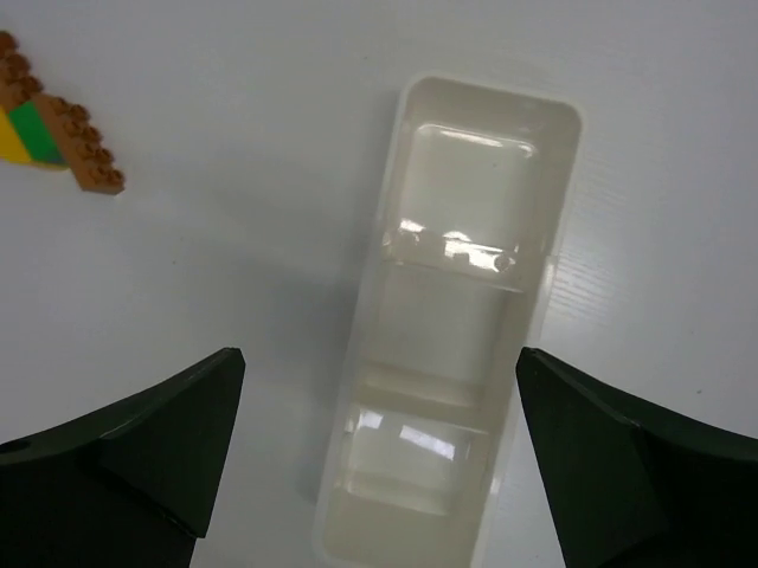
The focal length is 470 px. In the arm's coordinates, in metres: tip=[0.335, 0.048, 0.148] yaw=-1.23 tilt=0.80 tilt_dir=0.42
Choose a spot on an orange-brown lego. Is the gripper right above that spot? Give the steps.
Orange-brown lego: pixel (77, 139)
Where the gripper would land: (401, 307)
Error right in the image ≈ -0.202 m
Error up in the image ≈ 0.109 m
Image right, in the arm's axes = (cos(yaw), sin(yaw)) = (cos(-1.23), sin(-1.23)) = (0.334, -0.942)
Image up, in the arm's axes = (-sin(yaw), cos(yaw)) = (0.942, 0.334)
Move = error right × image right + error up × image up = -0.202 × (0.334, -0.942) + 0.109 × (0.942, 0.334) = (0.035, 0.227) m
Goal = tip + move = (0.335, 0.048) + (0.035, 0.227) = (0.370, 0.275) m
Length of the move = √(0.035² + 0.227²) = 0.230 m
Lined up (within 0.02 m)? 0.230 ≥ 0.02, so no
